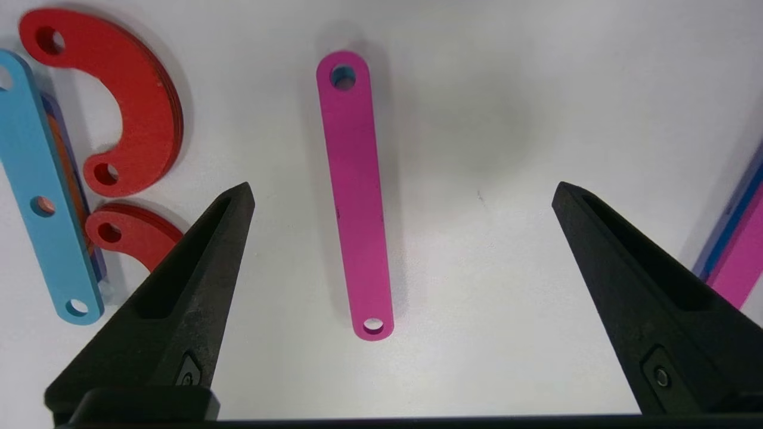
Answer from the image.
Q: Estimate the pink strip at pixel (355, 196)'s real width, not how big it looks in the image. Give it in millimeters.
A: 20
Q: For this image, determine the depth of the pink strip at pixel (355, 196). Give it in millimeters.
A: 160
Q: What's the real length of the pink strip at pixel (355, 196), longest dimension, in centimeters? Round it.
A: 13
